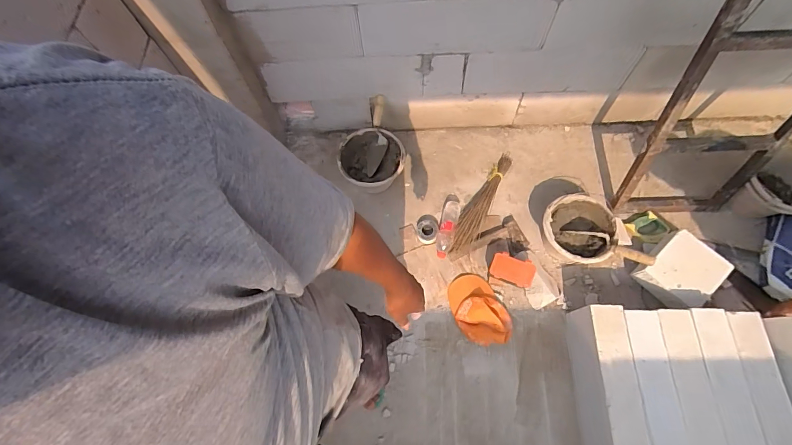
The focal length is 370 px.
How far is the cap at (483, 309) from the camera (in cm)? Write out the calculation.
Edges: (458, 275), (503, 343)
Real size ≈ 29.0 cm
Size in the image = sqrt((503 - 458)^2 + (343 - 275)^2) = 82 px
Distance = focal length * real size / size in the image = 370 * 29.0 / 82 = 130.9 cm
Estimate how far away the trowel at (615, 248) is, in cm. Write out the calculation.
Edges: (562, 230), (655, 262)
Real size ≈ 33.0 cm
Size in the image = sqrt((655 - 562)^2 + (262 - 230)^2) = 98 px
Distance = focal length * real size / size in the image = 370 * 33.0 / 98 = 124.6 cm
